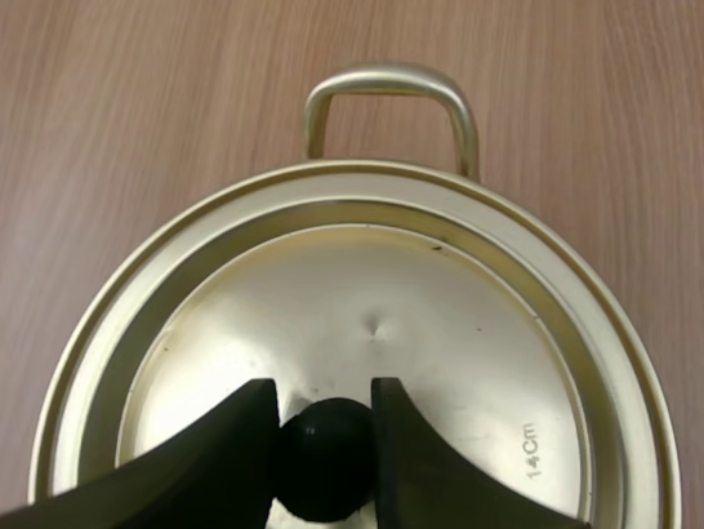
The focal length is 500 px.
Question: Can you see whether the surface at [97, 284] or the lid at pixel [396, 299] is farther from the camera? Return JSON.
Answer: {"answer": "surface at [97, 284]"}

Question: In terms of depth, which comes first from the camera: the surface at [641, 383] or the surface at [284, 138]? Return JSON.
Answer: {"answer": "surface at [641, 383]"}

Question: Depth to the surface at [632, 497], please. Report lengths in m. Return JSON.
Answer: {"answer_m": 0.121}

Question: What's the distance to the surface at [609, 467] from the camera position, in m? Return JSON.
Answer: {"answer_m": 0.126}

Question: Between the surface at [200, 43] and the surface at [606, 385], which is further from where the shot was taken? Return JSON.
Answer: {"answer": "surface at [200, 43]"}

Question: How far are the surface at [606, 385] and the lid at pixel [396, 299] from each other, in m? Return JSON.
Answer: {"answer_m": 0.061}

